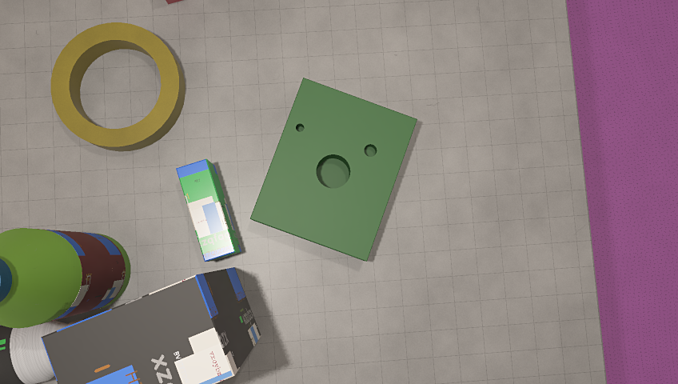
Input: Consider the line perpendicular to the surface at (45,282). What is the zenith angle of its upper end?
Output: roughly 62 degrees
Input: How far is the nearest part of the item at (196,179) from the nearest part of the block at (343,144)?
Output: roughly 18mm
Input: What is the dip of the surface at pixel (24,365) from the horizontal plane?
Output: roughly 18 degrees
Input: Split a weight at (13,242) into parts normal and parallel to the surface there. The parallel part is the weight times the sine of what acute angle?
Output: roughly 63 degrees
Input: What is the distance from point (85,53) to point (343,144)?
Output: roughly 231mm
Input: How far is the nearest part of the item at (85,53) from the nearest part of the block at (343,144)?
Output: roughly 93mm
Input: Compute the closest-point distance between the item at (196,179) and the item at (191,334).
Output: roughly 11mm
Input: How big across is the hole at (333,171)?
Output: roughly 28mm
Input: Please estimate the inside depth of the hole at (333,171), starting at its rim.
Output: roughly 22mm
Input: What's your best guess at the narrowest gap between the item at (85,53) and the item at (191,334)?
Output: roughly 125mm
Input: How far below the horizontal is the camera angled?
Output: roughly 84 degrees
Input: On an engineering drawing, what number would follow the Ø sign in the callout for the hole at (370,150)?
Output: roughly 11mm
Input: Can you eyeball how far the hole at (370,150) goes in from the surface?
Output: roughly 12mm
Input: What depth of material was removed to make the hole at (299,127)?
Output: roughly 12mm
